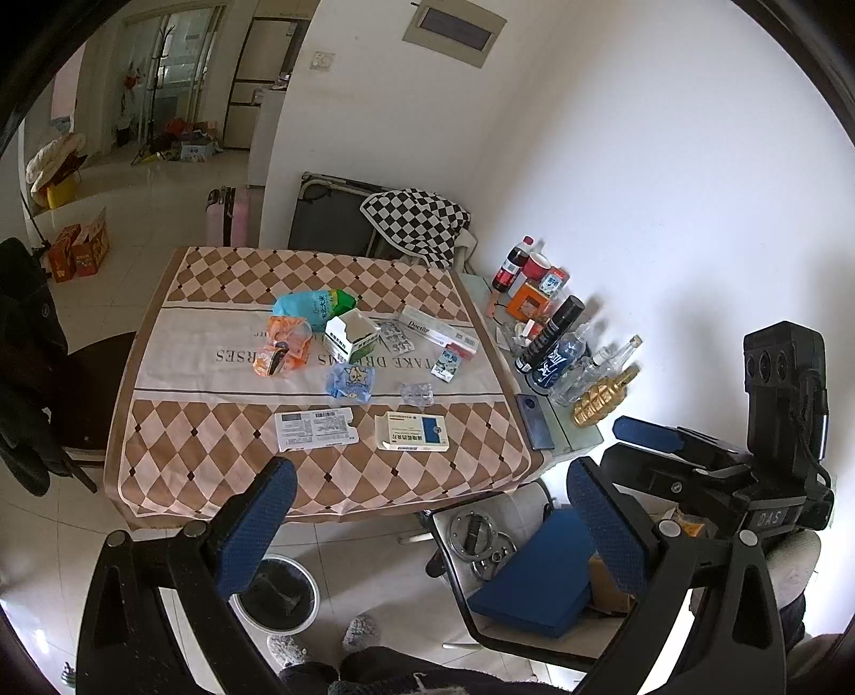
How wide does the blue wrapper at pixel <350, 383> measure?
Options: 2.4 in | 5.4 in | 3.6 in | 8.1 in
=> 3.6 in
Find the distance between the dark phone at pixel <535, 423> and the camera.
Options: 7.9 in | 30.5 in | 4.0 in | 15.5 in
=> 30.5 in
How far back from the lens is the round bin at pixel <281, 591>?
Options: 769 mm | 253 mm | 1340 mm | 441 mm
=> 769 mm
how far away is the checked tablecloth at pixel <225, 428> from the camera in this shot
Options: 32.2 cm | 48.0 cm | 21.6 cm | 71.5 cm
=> 48.0 cm
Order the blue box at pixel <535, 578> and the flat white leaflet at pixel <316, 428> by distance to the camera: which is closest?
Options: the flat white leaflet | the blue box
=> the flat white leaflet
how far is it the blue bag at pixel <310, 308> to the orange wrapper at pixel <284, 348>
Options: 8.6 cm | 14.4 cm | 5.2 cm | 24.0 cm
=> 14.4 cm
